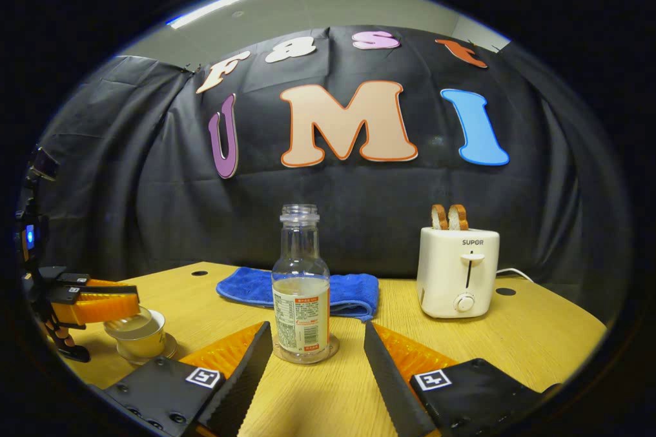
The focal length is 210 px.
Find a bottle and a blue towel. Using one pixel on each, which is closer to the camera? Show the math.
Bottle: pixel (306, 343), depth ≈ 19.3 cm
Blue towel: pixel (245, 288), depth ≈ 42.1 cm
Compare the depths: 19.3 < 42.1
Answer: bottle
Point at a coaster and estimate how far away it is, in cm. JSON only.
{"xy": [171, 346], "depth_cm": 17.7}
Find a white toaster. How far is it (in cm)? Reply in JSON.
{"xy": [458, 252], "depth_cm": 26.3}
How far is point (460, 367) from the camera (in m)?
0.06
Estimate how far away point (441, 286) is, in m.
0.28
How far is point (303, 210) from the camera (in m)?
0.20
